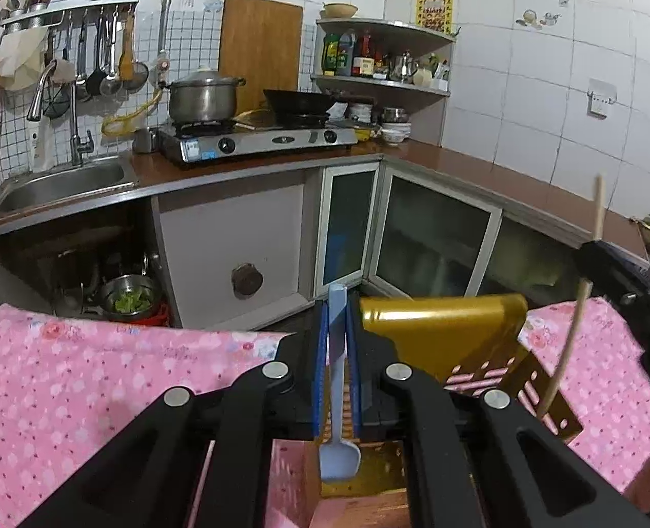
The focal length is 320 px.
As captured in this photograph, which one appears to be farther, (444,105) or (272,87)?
(444,105)

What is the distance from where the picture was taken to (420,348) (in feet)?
0.539

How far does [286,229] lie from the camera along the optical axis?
119.1 cm

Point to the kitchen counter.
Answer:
(465, 162)

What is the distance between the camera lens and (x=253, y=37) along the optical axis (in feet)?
3.769

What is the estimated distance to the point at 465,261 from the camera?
44.16 inches

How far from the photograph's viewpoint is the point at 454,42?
128.1 centimetres

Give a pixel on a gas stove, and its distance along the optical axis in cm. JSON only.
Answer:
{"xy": [259, 139], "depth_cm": 94.0}

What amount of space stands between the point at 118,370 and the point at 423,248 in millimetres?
1207

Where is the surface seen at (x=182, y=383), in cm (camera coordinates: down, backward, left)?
(11.9, -27.2, 13.9)

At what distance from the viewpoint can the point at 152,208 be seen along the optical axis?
753 mm

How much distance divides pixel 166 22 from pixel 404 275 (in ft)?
4.996

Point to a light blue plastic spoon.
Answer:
(339, 454)

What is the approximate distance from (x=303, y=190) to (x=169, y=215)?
1.679 ft

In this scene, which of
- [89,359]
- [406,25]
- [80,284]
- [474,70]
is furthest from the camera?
[474,70]

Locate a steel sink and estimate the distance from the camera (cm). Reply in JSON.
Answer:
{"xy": [64, 185], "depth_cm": 69.2}

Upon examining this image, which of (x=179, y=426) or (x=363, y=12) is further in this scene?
(x=363, y=12)

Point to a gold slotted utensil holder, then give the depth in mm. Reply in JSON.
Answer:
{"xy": [444, 326], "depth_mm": 159}

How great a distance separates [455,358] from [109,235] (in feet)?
3.038

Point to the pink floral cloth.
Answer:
(80,393)

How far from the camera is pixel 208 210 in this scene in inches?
36.51

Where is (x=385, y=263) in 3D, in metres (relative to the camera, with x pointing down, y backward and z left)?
(0.000, -1.458, -0.280)

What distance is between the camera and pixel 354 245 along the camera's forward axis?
1.420 metres
